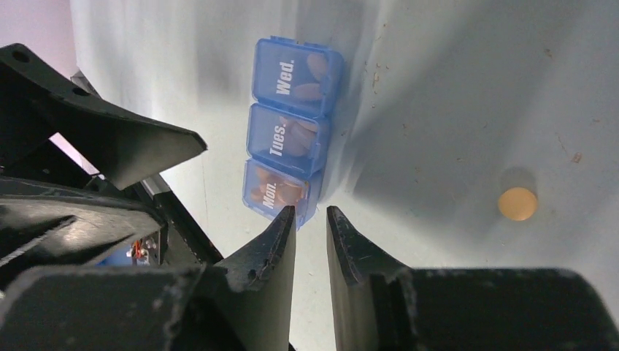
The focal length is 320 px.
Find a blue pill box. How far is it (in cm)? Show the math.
Pixel: (287, 135)
Edges: (280, 169), (292, 113)
Span in pixels = √((292 − 280)² + (169 − 113)²) = 57 px
Actual span ≈ 2.8 cm
Distance = focal length × actual span / span in pixels = 320 × 2.8 / 57 = 15.7 cm
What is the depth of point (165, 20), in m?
0.257
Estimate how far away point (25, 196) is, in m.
0.128
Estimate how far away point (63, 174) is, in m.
0.201
